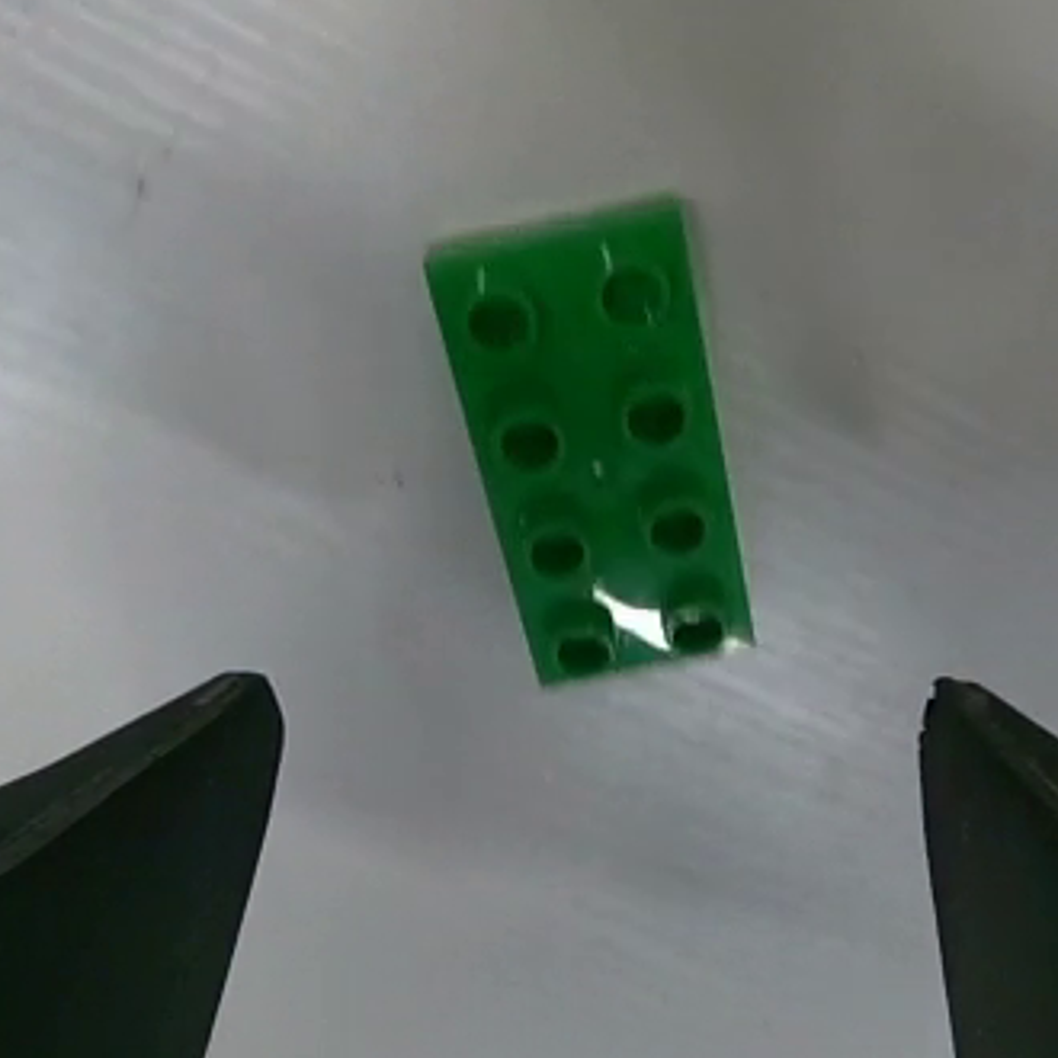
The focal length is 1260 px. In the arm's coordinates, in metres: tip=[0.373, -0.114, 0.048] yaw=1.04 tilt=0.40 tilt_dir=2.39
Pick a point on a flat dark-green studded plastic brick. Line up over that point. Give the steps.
Flat dark-green studded plastic brick: pixel (594, 447)
Going straight down, the gripper lands at: (561, 603)
Offset right in the picture ≈ 0.004 m
Offset up in the picture ≈ 0.022 m
Picture right, in the arm's axes = (cos(yaw), sin(yaw)) = (cos(1.04), sin(1.04)) = (0.506, 0.862)
Picture up, in the arm's axes = (-sin(yaw), cos(yaw)) = (-0.862, 0.506)
Move = offset right * picture right + offset up * picture up = 0.004 * (0.506, 0.862) + 0.022 * (-0.862, 0.506) = (-0.017, 0.015) m
Goal = tip + move = (0.373, -0.114) + (-0.017, 0.015) = (0.356, -0.099) m
Distance to move = sqrt((-0.017)^2 + 0.015^2) = 0.023 m
Already lined up (within 0.02 m)? 0.023 >= 0.02, so no
